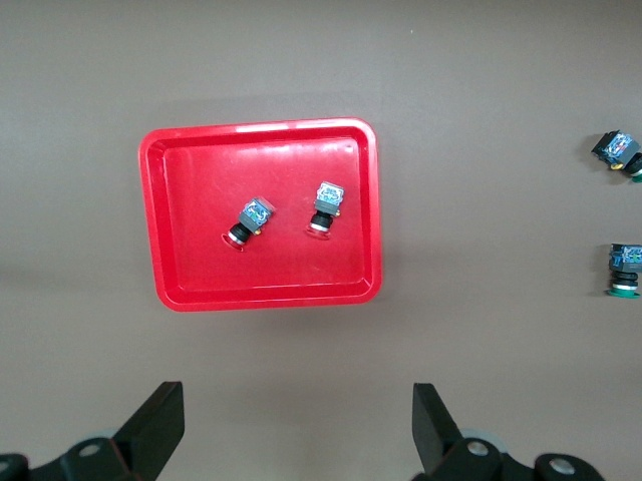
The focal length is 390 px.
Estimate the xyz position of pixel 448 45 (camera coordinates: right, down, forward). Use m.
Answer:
(0.172, -0.275, 0.532)

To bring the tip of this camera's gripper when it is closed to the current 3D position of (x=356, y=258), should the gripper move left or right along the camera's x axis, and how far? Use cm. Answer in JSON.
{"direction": "right", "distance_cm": 5.9}

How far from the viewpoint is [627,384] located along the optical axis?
0.614 metres

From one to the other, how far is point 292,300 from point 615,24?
584mm

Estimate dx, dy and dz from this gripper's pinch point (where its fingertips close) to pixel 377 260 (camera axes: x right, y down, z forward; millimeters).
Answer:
(88, -40, 400)

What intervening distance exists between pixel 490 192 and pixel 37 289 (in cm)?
70.6

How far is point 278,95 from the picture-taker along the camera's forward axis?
1.797ft

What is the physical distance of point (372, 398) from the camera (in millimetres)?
625

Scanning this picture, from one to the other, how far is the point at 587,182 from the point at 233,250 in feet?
1.738

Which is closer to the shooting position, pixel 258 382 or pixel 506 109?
pixel 506 109

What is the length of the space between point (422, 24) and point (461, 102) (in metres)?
0.119

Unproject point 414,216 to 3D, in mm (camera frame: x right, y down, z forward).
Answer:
(134, -41, 574)

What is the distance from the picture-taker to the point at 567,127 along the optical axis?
547 mm

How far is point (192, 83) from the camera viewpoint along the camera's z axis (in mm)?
546

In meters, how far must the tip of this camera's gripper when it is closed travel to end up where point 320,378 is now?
0.480

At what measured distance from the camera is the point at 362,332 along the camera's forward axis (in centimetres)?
60.6

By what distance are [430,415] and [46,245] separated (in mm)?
656

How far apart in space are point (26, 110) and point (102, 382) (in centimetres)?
43.0

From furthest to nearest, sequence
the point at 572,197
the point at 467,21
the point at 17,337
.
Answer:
the point at 17,337 > the point at 572,197 > the point at 467,21

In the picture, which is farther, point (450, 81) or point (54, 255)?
point (54, 255)

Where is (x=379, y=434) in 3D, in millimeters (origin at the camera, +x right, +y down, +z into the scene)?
(91, 312, 636)

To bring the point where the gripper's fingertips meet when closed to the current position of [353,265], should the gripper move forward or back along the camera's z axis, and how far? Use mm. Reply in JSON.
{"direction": "forward", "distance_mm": 424}

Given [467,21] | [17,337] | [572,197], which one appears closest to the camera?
[467,21]

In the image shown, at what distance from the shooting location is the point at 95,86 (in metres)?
0.549

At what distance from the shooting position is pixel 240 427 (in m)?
0.638

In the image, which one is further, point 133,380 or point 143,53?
point 133,380

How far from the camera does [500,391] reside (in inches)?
24.36
